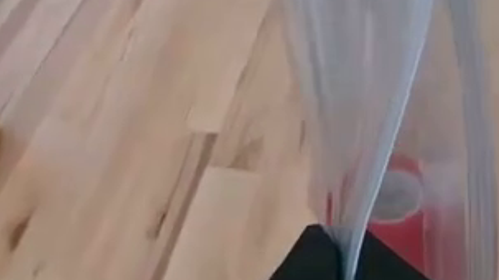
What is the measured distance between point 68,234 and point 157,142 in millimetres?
101

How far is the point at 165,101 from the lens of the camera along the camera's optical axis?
47.8cm

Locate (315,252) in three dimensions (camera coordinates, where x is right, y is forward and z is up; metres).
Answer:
(0.011, 0.087, -0.019)

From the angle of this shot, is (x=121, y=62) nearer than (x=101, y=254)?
No

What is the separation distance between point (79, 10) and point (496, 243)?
1.582 ft

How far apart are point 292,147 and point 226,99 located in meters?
0.082

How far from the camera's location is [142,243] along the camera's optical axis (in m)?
0.396

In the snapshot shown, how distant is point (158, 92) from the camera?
1.599ft

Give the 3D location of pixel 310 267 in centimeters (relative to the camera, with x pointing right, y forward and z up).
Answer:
(0.9, 8.1, -2.0)

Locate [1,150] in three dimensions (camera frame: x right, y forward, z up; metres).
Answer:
(-0.227, 0.499, -0.010)

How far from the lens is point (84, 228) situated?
0.419m

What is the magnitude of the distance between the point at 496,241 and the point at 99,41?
0.416 meters

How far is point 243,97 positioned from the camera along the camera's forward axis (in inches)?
17.96

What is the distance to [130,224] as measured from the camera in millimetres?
409

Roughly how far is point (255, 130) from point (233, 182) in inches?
1.94

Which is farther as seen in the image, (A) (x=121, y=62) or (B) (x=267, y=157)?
(A) (x=121, y=62)

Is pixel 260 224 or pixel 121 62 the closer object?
pixel 260 224

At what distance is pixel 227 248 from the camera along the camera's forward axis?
0.375 meters

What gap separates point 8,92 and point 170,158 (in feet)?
0.706

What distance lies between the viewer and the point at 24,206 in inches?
17.67

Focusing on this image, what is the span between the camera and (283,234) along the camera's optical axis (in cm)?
36.9
